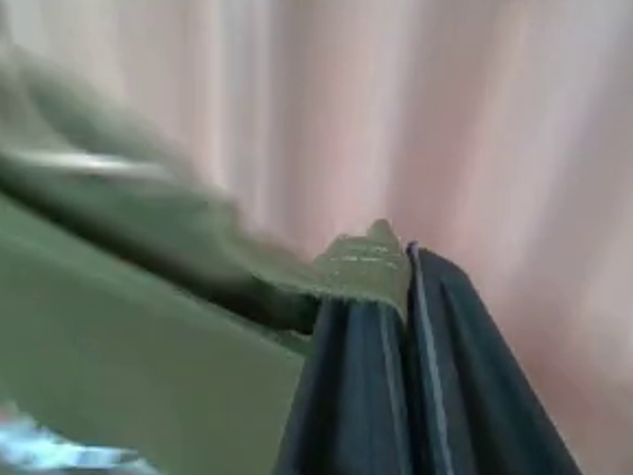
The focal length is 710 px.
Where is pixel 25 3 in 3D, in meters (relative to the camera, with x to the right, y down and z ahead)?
(-0.368, -0.296, 0.951)

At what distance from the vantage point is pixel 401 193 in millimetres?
884

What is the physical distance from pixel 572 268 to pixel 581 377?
20.3cm

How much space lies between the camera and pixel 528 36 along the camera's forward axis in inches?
27.35

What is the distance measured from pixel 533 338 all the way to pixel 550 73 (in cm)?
39.7

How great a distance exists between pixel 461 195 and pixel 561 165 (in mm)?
124

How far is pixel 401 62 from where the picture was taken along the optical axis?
0.763 m

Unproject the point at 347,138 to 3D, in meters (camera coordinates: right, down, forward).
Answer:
(0.039, -0.114, 0.860)

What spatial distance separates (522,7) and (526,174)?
0.622 feet

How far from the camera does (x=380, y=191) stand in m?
0.898

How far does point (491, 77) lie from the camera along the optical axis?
73.4 cm

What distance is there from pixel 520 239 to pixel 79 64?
0.617 m

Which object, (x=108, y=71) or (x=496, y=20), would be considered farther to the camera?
(x=108, y=71)

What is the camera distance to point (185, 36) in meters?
0.857

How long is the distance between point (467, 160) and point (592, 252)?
0.615 ft

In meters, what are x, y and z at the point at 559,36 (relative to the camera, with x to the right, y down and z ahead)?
(0.231, -0.189, 0.684)

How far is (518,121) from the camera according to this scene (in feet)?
2.480

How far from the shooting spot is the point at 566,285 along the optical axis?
2.885 feet

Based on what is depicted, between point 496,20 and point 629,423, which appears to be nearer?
point 496,20

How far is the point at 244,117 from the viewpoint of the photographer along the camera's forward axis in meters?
0.905
